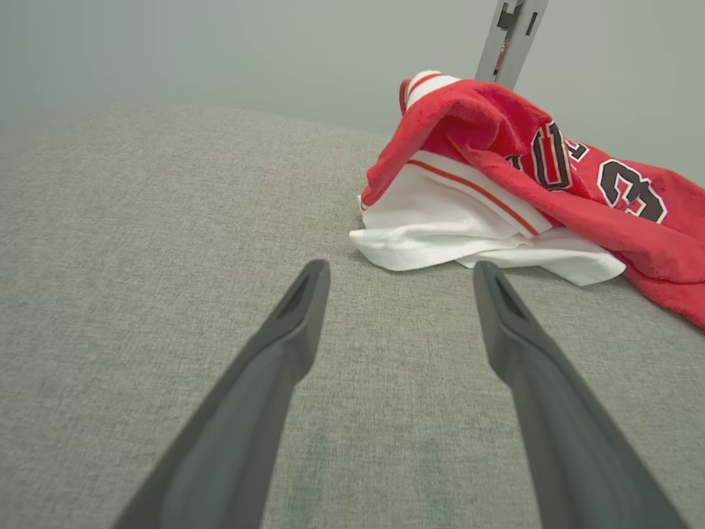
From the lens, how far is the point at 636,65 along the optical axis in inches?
22.34

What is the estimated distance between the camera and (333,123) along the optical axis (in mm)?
678

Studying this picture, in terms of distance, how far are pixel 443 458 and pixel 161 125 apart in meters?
0.357

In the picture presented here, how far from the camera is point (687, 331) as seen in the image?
216 mm

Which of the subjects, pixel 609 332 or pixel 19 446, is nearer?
pixel 19 446

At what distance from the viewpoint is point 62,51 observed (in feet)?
2.033

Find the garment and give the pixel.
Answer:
(656, 220)

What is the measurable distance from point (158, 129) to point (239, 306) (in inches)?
8.97

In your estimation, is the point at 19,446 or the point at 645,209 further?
the point at 645,209

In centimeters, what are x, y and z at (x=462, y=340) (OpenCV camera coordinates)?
(6.1, 4.2, 19.5)

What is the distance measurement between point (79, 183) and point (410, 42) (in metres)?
0.533

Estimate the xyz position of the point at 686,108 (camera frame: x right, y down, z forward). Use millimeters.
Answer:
(653, -307, 607)

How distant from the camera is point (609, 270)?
0.217 metres

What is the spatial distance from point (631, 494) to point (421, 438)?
122 millimetres

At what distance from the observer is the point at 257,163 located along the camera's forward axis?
30.3cm

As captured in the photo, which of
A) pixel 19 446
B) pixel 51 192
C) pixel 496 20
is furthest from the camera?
pixel 496 20

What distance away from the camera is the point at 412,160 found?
230mm

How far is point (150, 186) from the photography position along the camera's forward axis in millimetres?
264
